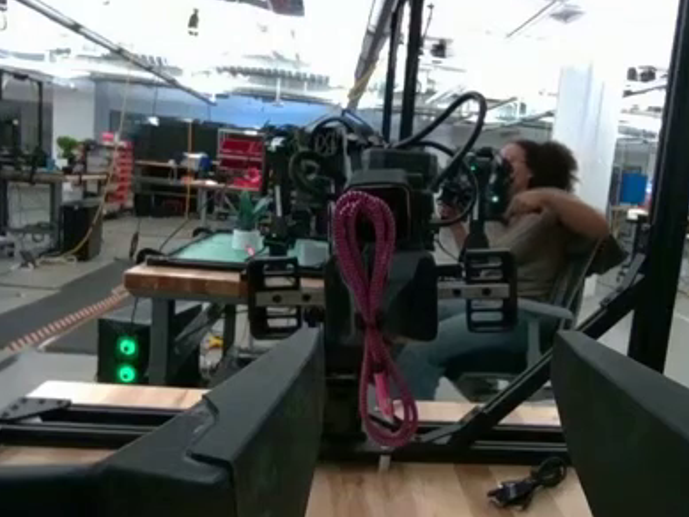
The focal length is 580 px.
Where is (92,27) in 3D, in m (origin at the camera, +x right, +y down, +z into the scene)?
(-2.216, -2.056, 5.307)

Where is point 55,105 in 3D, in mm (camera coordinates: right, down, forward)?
(-2636, -1411, 5530)

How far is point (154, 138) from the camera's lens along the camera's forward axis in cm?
548.1

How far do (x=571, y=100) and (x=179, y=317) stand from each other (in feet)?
11.887

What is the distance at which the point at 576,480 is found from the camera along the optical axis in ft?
2.056

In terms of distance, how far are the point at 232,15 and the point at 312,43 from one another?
738 millimetres

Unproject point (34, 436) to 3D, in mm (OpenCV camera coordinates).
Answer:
(-335, 194, 655)

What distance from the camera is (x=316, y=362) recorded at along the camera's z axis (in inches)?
3.80

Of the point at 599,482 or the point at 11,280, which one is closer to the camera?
the point at 599,482

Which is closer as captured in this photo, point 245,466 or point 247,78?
point 245,466

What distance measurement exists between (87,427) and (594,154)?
4355 mm

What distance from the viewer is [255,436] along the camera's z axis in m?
0.069

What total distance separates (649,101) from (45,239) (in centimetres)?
536.4

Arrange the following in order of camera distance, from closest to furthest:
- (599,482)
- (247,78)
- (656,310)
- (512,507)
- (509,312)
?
(599,482), (509,312), (512,507), (656,310), (247,78)

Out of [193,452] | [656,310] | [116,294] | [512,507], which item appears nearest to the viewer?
[193,452]

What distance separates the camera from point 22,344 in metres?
3.312

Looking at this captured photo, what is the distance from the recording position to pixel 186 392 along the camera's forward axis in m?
0.800

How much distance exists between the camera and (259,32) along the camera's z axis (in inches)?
205.02

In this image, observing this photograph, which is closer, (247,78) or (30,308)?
(30,308)

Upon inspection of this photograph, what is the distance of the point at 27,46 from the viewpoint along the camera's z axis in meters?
5.442

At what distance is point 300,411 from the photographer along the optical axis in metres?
0.088

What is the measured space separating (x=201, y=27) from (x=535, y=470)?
5353 mm

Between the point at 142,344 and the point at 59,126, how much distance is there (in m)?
4.168
